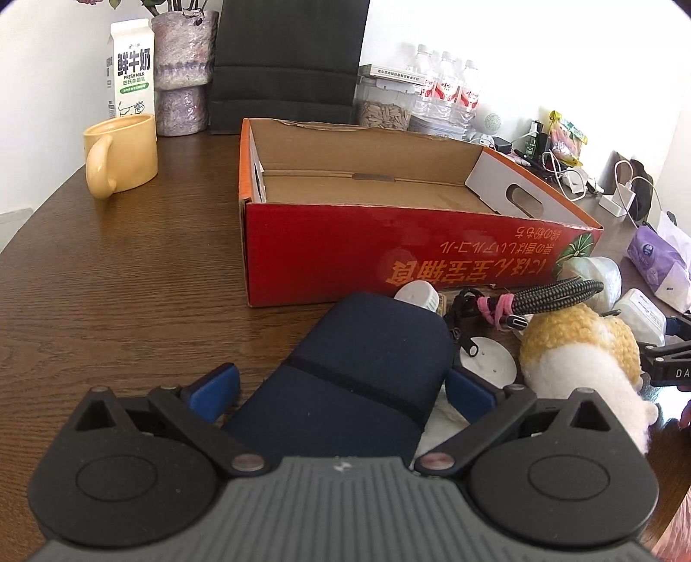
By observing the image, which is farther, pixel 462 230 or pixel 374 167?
pixel 374 167

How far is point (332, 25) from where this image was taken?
408mm

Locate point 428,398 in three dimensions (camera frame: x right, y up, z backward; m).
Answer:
(0.036, -0.046, -0.127)

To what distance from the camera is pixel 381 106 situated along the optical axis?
0.52m

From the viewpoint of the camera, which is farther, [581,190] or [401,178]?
[581,190]

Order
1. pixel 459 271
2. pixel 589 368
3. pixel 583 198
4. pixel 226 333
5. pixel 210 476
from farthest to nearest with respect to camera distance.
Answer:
1. pixel 583 198
2. pixel 459 271
3. pixel 226 333
4. pixel 589 368
5. pixel 210 476

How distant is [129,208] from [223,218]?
11.1cm

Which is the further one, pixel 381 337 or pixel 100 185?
pixel 100 185

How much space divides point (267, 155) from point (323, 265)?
8.74 inches

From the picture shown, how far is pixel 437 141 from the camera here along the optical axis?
0.38m

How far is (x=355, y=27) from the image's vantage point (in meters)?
0.41

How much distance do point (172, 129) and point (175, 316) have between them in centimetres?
45.8

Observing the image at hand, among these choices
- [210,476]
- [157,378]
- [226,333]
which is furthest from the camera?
[226,333]

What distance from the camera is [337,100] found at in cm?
50.1

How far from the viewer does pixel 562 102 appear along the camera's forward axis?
2.186ft

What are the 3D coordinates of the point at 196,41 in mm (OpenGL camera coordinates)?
(-240, 402, -369)

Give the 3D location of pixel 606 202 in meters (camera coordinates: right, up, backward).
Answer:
(0.709, 0.233, -0.632)

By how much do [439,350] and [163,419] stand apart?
0.12m

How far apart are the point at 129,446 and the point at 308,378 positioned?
80 millimetres

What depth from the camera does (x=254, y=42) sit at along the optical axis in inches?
15.90

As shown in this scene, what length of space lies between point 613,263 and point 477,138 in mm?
574

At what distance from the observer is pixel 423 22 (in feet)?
1.64

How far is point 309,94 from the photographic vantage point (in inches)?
19.09
